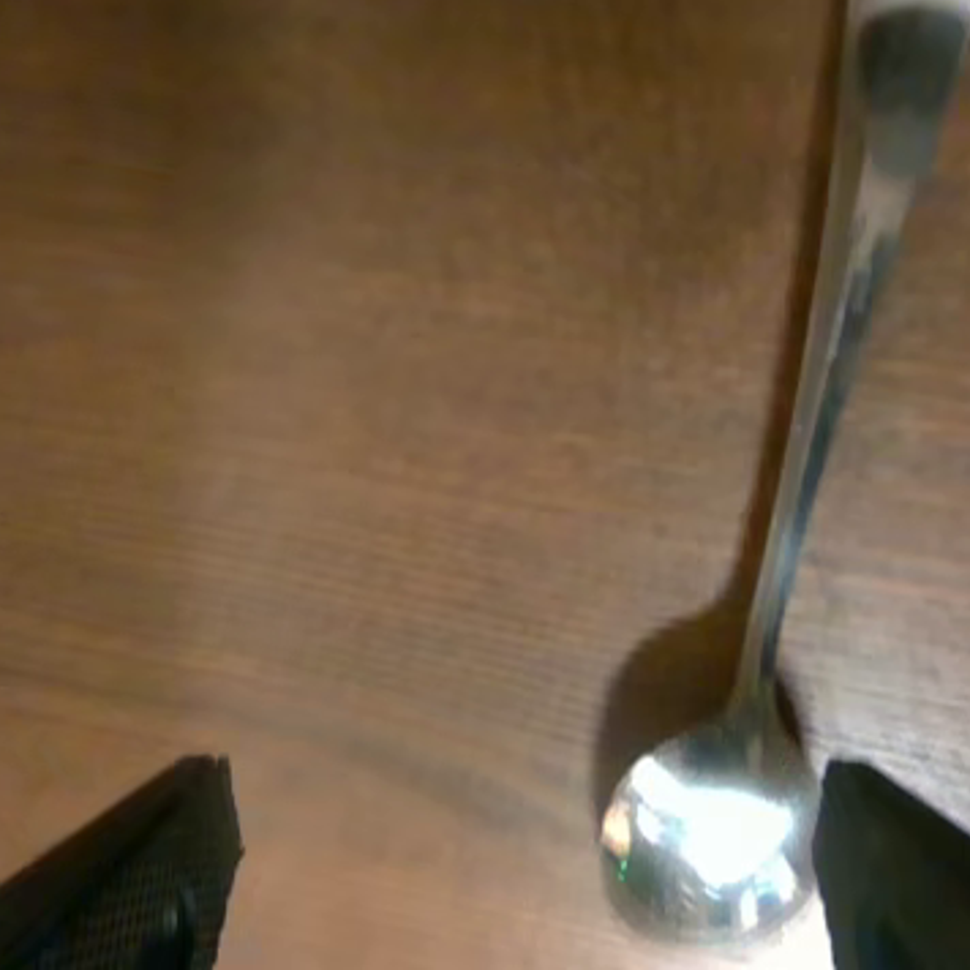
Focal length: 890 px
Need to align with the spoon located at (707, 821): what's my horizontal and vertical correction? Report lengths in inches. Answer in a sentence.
The gripper is lined up with the spoon located at (707, 821) once it moves 1.5 inches to the right and 2.5 inches down.
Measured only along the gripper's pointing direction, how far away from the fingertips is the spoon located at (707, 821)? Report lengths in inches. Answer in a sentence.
In the gripper's forward direction, the gap from the tips to the spoon located at (707, 821) measures 2.3 inches.
